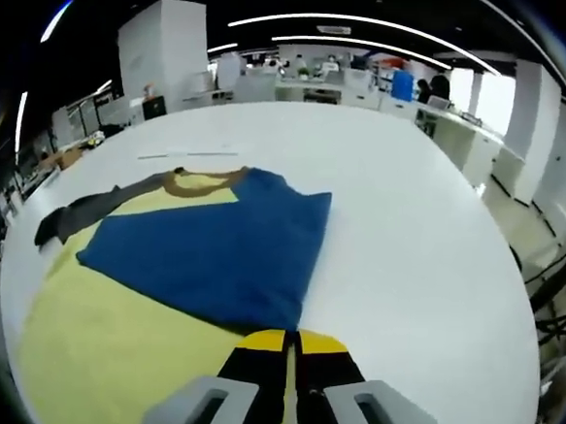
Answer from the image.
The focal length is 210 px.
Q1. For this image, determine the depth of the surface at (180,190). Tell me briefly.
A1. Around 251 mm.

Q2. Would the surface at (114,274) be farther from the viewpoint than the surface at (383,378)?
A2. yes

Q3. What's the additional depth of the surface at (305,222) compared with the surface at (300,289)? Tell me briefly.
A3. Looks like 47 mm.

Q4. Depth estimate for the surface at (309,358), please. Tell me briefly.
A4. Around 69 mm.

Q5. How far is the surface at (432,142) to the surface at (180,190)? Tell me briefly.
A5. Looks like 633 mm.

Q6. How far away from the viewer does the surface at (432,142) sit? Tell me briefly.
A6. 461 mm.

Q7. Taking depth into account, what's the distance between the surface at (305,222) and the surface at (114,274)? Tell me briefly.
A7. About 196 mm.

